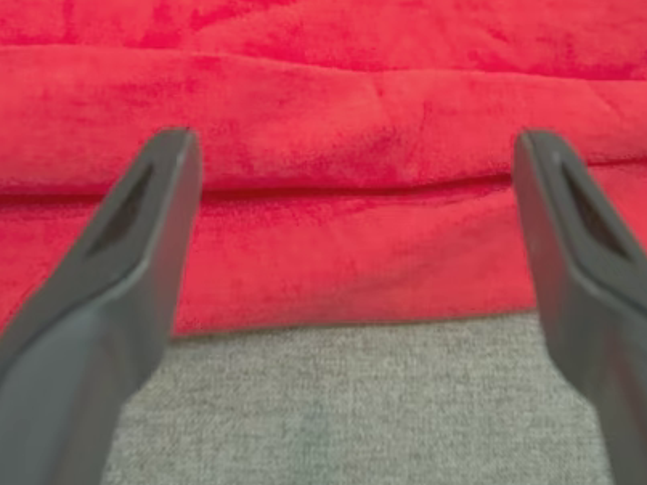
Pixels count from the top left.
Of point (371, 363) and point (71, 471), the shallower in depth is point (71, 471).
The scene depth at point (151, 119) is 14.7 cm.
Looking at point (28, 106) and point (34, 370), what sits nearer the lens is point (34, 370).
From the viewpoint of this photo, point (549, 180) is 9.2 cm away.
The camera sees point (180, 386) at a depth of 17.3 cm.
